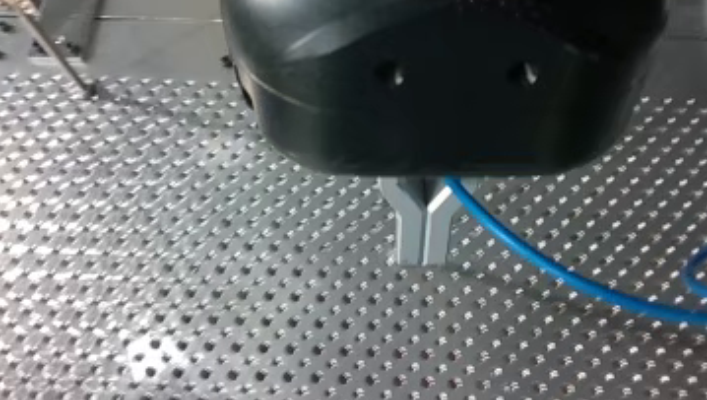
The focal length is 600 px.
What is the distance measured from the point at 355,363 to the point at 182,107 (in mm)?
269

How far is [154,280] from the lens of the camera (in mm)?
470

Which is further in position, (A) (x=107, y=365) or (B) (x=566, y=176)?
(B) (x=566, y=176)

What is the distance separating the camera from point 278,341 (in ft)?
1.46

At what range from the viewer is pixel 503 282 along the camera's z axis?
1.500 feet

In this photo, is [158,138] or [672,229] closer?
[672,229]

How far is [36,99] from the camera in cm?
54.1

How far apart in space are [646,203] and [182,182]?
38.0 centimetres

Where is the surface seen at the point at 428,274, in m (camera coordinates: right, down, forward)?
(0.058, 0.058, 0.463)

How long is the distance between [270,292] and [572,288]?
0.23 metres

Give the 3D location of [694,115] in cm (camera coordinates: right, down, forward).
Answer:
(29.5, -7.3, 51.2)

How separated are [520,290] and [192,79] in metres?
0.34

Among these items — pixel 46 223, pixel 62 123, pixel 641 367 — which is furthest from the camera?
pixel 62 123

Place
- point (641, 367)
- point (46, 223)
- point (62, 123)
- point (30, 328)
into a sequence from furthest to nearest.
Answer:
point (62, 123) → point (46, 223) → point (30, 328) → point (641, 367)

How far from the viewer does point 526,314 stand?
0.45 m

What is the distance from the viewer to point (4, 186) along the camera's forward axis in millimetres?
507

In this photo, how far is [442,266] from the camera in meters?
0.46

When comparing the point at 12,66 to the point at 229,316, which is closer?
the point at 229,316

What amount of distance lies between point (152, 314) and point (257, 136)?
16.8 cm

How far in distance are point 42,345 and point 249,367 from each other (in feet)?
0.51

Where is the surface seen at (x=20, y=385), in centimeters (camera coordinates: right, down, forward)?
(-24.0, 13.4, 44.0)

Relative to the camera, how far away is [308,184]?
497 mm

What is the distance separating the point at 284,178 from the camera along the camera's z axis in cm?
50.1
